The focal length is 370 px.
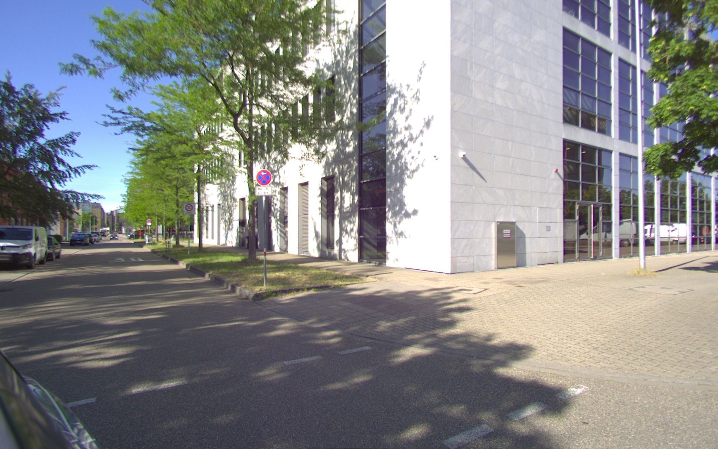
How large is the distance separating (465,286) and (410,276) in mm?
2460

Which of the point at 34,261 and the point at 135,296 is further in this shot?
the point at 34,261

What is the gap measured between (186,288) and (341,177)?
9.39m

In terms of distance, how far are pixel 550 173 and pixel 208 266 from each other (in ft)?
48.0

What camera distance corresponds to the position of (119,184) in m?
49.5

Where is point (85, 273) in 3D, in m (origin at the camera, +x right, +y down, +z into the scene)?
(-10.83, 1.98, 15.09)

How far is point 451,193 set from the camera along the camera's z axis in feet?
40.2

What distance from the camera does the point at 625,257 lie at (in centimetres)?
1893

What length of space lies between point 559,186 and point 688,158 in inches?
206

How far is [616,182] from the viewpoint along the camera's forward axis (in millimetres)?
18528

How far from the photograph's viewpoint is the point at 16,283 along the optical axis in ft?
41.0

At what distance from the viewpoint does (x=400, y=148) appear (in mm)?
14385

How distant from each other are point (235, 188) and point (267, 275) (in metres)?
24.1

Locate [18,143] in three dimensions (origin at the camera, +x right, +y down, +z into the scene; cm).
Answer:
(-2294, -526, 2551)

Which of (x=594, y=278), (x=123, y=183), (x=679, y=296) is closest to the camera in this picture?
(x=679, y=296)

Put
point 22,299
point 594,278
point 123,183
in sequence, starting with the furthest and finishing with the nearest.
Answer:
1. point 123,183
2. point 594,278
3. point 22,299

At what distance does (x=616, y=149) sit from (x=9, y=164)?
35197 millimetres

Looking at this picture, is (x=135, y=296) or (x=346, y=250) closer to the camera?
(x=135, y=296)

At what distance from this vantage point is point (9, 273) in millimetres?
15764

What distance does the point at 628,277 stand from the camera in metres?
10.6

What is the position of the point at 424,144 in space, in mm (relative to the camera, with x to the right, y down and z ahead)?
(2528, -2703, 13272)

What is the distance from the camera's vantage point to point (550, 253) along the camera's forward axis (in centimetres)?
1520

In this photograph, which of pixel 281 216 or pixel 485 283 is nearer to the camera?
pixel 485 283
